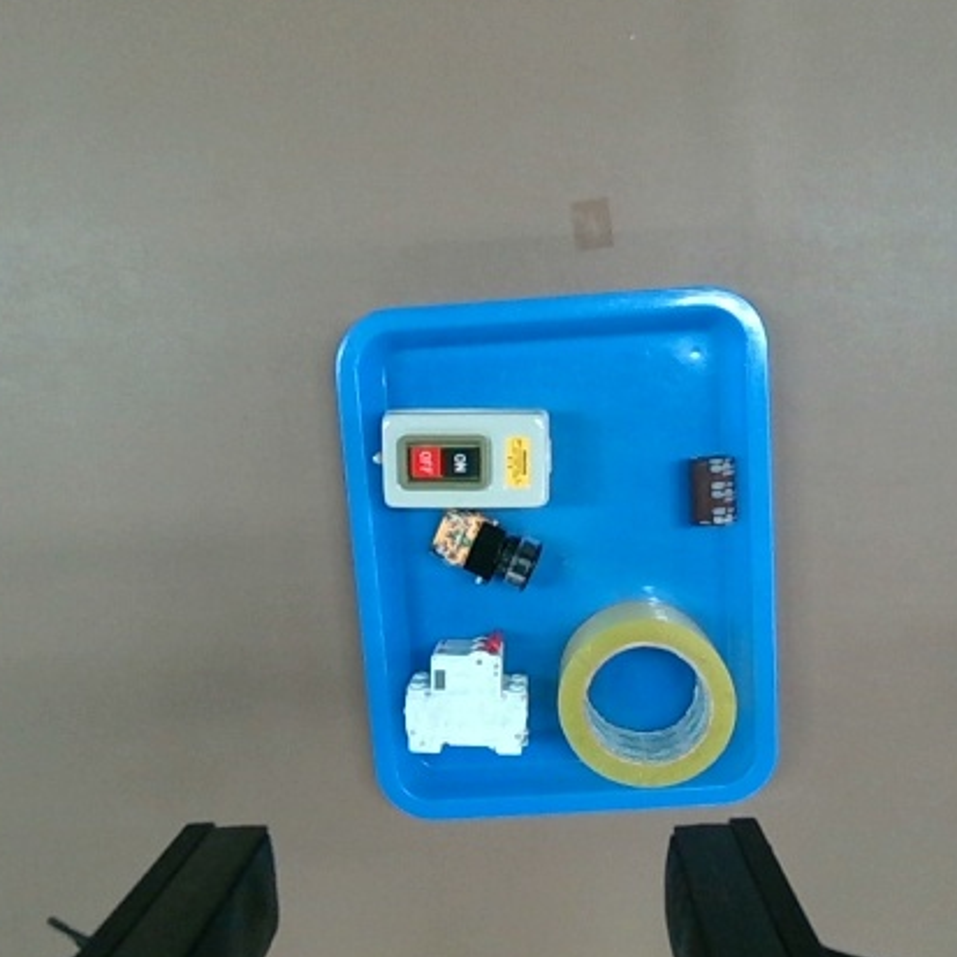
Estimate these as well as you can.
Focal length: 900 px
If you need the shorter item, which of the blue tray at <652, 376> or the tape should you not choose? Format: JSON
Answer:
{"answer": "the blue tray"}
Would nudging the camera rightward bring the tape closer to the middle of the view? Format: JSON
Answer:
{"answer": "yes"}
Does hugging the right side of the frame give less or more clearance from the tape than hugging the left side? Format: JSON
Answer:
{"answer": "less"}
If each had a box made to fit it snugly and you swapped their boxes, which would not fit in its new box, the tape or the blue tray at <652, 376>? Format: JSON
Answer:
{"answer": "the blue tray"}
